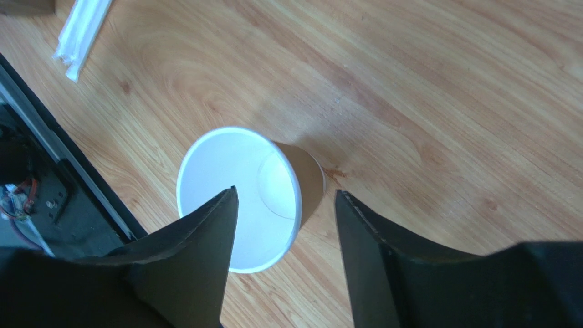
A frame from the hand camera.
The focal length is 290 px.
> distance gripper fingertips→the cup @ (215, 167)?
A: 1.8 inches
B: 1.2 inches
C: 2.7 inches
C: 2.7 inches
